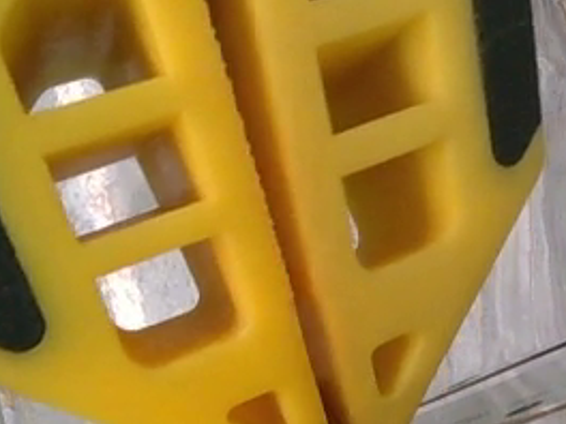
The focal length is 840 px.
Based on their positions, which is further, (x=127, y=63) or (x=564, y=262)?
(x=564, y=262)

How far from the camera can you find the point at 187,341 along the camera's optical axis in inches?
2.96

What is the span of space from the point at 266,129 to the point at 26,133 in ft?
0.063

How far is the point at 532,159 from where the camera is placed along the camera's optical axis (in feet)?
0.258

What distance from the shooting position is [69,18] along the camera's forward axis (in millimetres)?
70

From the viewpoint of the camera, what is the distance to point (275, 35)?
0.066m

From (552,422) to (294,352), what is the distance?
10.14 inches

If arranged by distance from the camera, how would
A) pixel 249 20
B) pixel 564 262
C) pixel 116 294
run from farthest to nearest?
1. pixel 116 294
2. pixel 564 262
3. pixel 249 20

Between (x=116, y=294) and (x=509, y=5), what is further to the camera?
(x=116, y=294)

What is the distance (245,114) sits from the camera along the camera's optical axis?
0.243 ft

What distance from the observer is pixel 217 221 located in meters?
0.069

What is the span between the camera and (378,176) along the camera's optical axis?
0.276 ft

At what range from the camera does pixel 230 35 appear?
0.071 m

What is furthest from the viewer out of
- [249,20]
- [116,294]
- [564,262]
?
[116,294]

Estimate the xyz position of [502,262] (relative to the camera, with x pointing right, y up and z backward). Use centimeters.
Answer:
(8.3, -1.9, -31.2)

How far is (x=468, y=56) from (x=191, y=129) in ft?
0.083

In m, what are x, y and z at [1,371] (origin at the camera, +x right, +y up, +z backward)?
(-0.022, -0.012, -0.067)

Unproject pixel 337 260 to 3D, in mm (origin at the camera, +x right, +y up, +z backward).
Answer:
(5, -4, -74)

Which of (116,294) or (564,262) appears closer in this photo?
(564,262)

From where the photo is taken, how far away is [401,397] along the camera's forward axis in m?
0.081

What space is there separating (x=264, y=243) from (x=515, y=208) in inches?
1.00

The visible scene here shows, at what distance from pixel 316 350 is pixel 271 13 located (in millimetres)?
32
